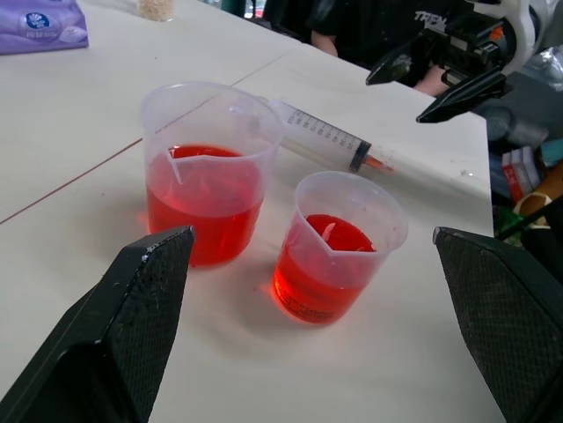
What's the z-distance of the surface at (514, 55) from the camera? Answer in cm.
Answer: 27.6
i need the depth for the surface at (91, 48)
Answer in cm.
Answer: 45.5
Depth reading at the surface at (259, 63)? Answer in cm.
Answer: 55.4
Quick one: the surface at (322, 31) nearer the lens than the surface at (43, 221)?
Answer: no
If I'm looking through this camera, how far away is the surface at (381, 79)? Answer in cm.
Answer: 34.3
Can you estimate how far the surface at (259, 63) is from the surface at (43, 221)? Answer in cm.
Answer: 41.9
